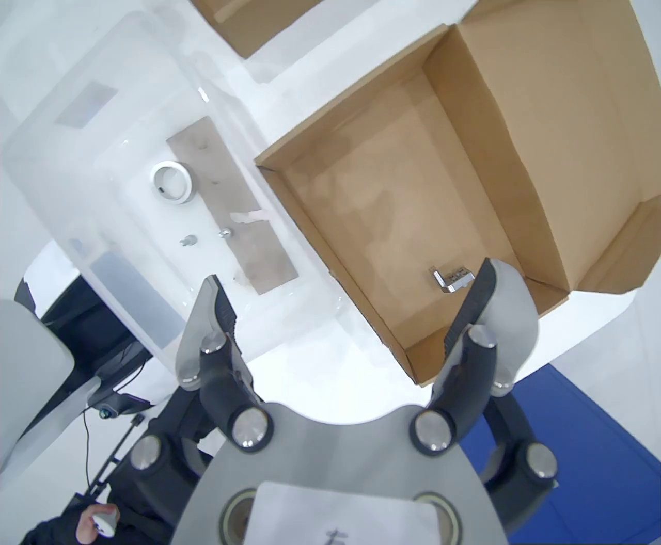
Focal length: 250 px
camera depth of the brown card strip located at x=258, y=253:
12 inches
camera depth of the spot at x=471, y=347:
3 inches
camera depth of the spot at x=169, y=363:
10 inches
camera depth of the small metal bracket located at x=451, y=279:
13 inches
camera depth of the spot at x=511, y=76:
9 inches
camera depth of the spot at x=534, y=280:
13 inches
